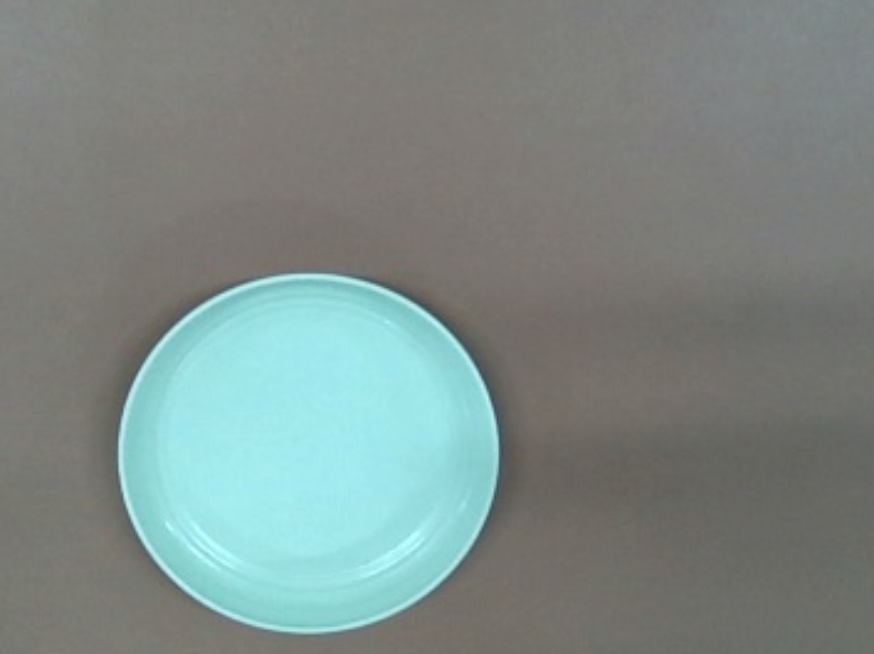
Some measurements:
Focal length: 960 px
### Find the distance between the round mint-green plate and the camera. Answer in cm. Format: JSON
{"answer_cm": 51.5}

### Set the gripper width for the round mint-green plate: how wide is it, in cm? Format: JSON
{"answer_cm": 19.7}

